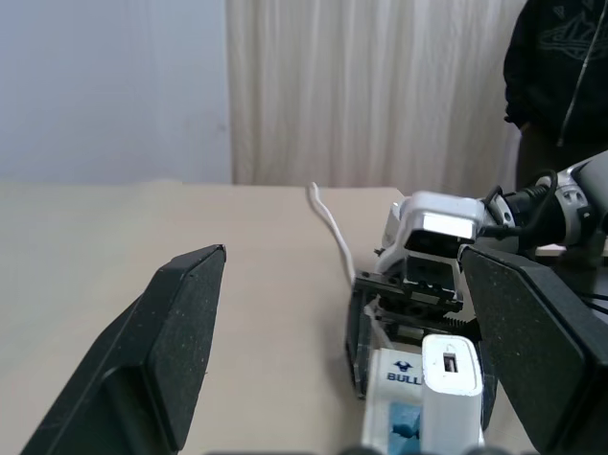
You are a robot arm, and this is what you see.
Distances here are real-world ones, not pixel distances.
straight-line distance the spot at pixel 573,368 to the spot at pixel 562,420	11mm
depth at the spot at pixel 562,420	64mm
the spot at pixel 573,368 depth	61mm
